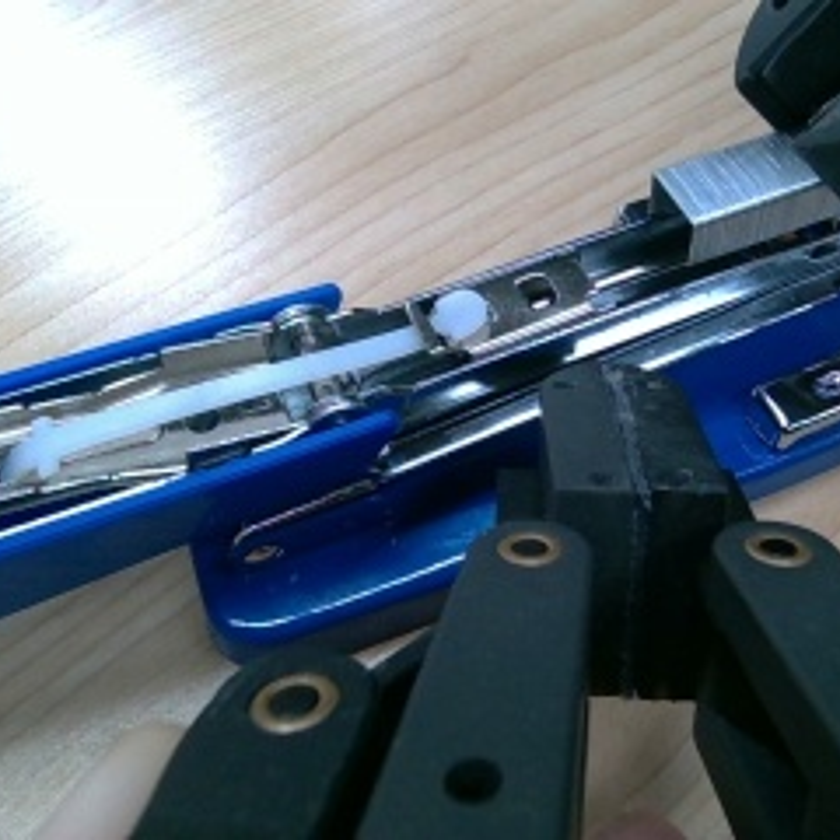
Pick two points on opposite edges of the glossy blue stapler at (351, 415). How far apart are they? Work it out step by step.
True size ≈ 4.8 cm
Edge pixels: (313, 289), (415, 623)
Size in the image = √((415 − 313)² + (623 − 289)²) = 349 px
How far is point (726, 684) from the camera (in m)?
0.068
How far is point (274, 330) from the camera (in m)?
0.099
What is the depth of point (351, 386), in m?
0.095
